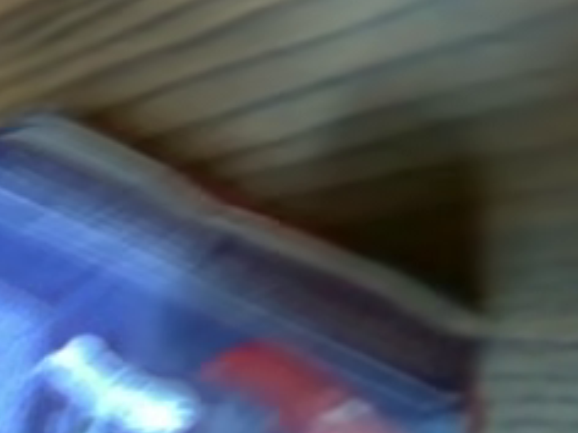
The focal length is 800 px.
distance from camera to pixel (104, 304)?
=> About 14.9 centimeters
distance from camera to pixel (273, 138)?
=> About 18.9 centimeters
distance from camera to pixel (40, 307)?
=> About 15.4 centimeters
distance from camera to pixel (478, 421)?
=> About 19.1 centimeters
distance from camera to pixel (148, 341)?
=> About 14.6 centimeters
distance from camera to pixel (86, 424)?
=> About 15.5 centimeters
